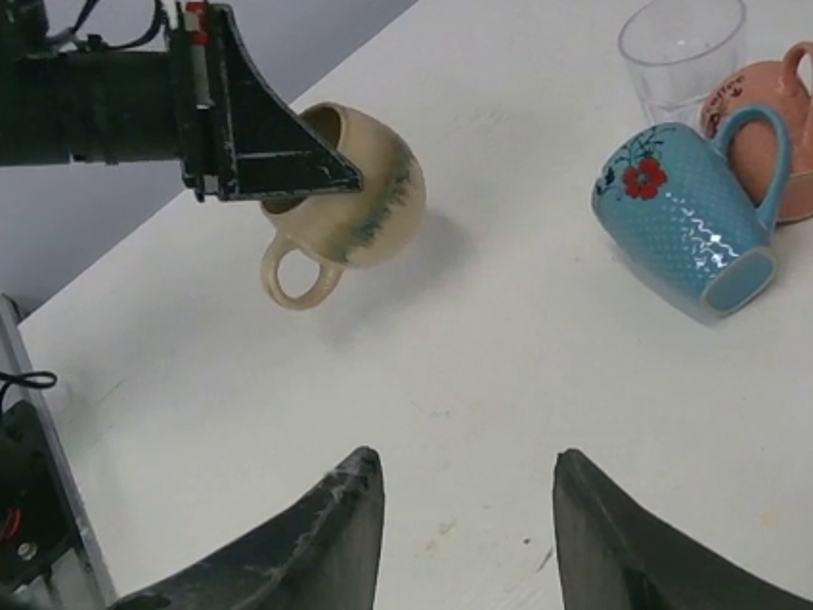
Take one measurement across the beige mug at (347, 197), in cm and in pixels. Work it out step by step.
True size: about 13.6 cm
Edge pixels: (298, 309), (380, 123)
Size in pixels = sqrt((380 - 298)^2 + (309 - 123)^2) = 203 px
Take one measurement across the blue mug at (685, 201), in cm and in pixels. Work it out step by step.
True size: about 11.0 cm
Edge pixels: (594, 189), (777, 215)
Size in pixels = sqrt((777 - 594)^2 + (215 - 189)^2) = 185 px
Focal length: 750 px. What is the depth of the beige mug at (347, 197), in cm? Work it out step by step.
Distance = focal length * true size / size in pixels = 750 * 13.6 / 203 = 50.2 cm
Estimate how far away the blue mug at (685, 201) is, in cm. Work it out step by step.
Distance = focal length * true size / size in pixels = 750 * 11.0 / 185 = 44.6 cm
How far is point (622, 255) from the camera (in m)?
0.518
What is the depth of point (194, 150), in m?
0.385
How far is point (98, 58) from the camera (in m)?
0.370
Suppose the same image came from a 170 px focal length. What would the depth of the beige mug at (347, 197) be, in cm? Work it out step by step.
Distance = focal length * true size / size in pixels = 170 * 13.6 / 203 = 11.4 cm
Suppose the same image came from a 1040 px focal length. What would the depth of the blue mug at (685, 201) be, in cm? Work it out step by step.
Distance = focal length * true size / size in pixels = 1040 * 11.0 / 185 = 61.8 cm
